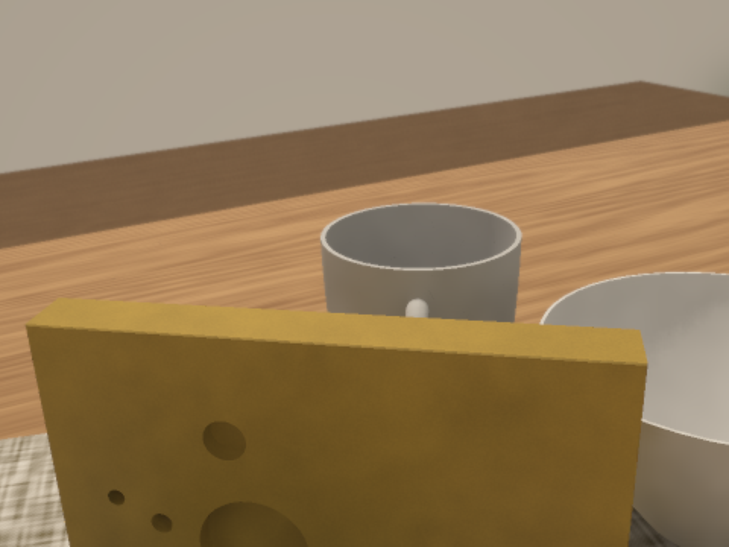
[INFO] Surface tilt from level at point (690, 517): 57 deg
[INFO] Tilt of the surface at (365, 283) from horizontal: 89 deg
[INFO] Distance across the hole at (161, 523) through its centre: 0.8 cm
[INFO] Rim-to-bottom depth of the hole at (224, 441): 0.7 cm
